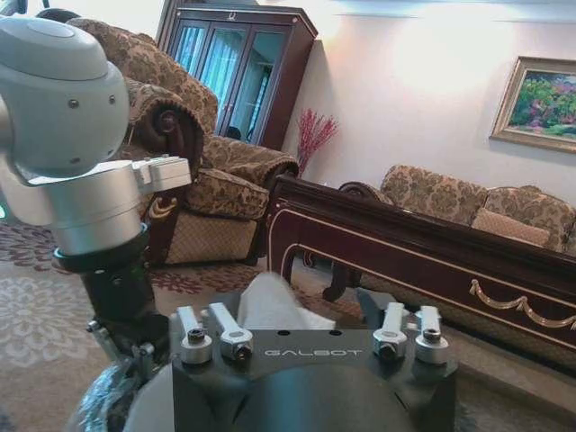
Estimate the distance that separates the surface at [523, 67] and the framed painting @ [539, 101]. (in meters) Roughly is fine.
Roughly 0.3 metres.
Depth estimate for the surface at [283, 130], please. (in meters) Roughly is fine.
Roughly 3.5 metres from the viewpoint.
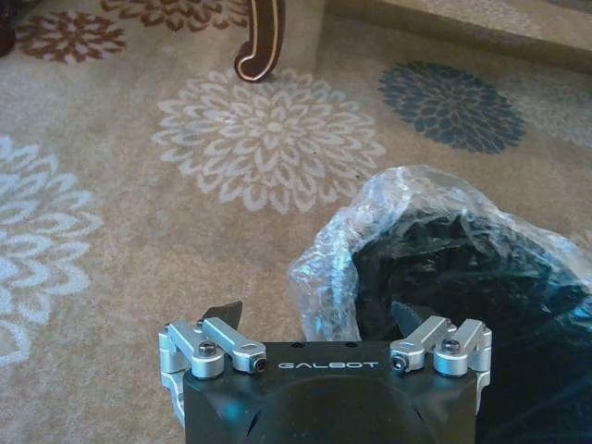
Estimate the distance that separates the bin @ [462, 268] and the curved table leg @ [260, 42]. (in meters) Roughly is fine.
Roughly 0.6 metres.
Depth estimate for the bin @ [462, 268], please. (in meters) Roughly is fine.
Roughly 0.3 metres from the viewpoint.
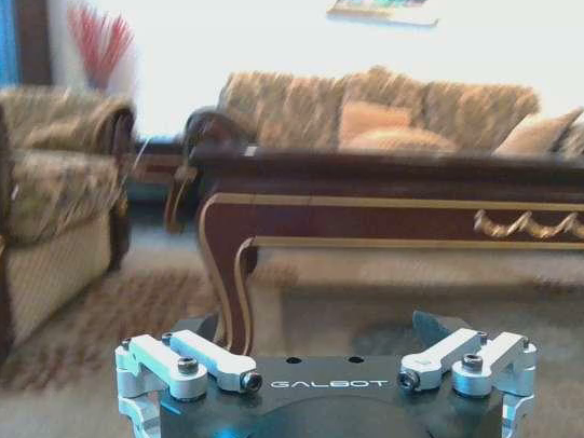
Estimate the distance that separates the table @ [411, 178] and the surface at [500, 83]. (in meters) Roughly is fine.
Roughly 2.3 metres.
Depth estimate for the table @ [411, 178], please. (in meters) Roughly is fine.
Roughly 0.9 metres from the viewpoint.
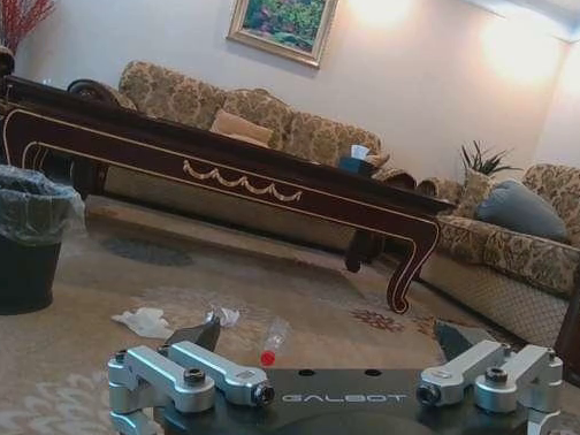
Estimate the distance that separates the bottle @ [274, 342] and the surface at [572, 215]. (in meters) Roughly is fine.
Roughly 2.0 metres.
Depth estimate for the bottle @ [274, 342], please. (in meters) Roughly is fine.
Roughly 1.2 metres from the viewpoint.
